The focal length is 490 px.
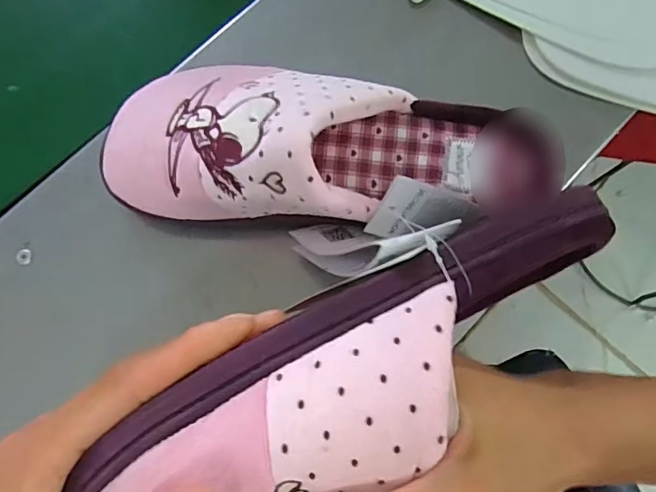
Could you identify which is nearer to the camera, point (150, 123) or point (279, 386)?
point (279, 386)

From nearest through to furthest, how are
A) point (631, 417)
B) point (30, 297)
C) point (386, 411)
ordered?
point (386, 411) < point (631, 417) < point (30, 297)

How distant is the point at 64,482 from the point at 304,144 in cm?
15.8

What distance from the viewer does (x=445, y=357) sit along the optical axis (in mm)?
173

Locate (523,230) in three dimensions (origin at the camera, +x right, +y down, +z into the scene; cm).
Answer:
(7.9, -0.6, 19.8)

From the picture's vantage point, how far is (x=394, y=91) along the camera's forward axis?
0.890ft

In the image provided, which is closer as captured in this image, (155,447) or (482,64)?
(155,447)

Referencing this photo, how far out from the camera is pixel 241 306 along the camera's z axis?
28.9cm

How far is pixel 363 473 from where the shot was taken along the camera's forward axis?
168 millimetres

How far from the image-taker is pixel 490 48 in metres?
0.33

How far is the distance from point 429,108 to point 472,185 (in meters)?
0.05

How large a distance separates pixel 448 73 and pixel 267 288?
196mm

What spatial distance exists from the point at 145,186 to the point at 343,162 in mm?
111

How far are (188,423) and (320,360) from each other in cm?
5.1

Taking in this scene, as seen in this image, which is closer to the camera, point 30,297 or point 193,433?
point 193,433

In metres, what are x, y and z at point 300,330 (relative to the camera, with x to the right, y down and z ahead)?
(-0.011, 0.033, 0.189)

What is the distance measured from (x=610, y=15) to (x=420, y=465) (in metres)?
0.29

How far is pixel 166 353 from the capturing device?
18.1 cm

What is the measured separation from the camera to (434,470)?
6.61 inches

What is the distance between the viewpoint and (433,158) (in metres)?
0.28

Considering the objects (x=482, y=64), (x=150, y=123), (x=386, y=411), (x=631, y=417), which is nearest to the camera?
(x=386, y=411)

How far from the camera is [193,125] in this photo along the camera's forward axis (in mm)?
254

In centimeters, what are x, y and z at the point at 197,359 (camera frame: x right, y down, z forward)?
(-4.9, 4.2, 18.2)
